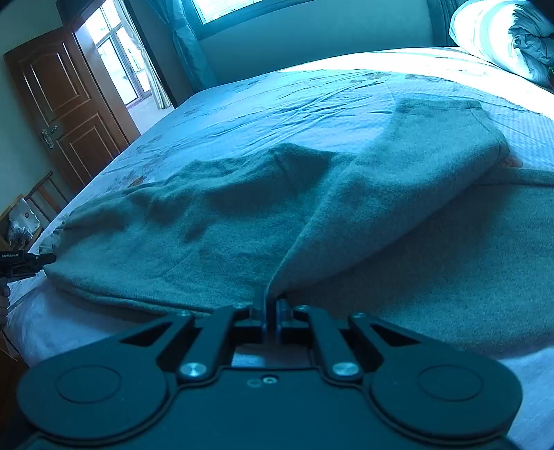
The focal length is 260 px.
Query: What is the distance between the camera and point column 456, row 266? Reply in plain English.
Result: Seen from the camera, point column 456, row 266 lies at a depth of 13.2 centimeters.
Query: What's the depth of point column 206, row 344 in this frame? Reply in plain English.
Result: Point column 206, row 344 sits 6.8 centimeters from the camera.
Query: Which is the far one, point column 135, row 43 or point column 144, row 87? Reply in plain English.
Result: Comparing point column 144, row 87 and point column 135, row 43, the more distant object is point column 144, row 87.
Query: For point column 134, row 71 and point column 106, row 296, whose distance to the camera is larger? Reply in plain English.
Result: Depth comparison of point column 134, row 71 and point column 106, row 296: the farther is point column 134, row 71.
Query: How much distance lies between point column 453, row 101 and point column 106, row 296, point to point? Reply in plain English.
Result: The distance separating point column 453, row 101 and point column 106, row 296 is roughly 49.5 centimeters.
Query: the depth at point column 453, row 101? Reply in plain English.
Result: Point column 453, row 101 is at a depth of 27.2 centimeters.
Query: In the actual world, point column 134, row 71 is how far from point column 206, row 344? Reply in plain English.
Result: Measured point to point, point column 134, row 71 and point column 206, row 344 are 443.3 centimeters apart.
